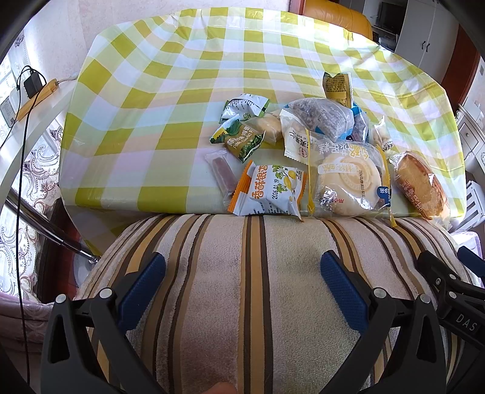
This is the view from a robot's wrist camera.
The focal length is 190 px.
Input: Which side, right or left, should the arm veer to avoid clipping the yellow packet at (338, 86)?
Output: left
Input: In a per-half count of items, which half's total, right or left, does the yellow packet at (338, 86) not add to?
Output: left
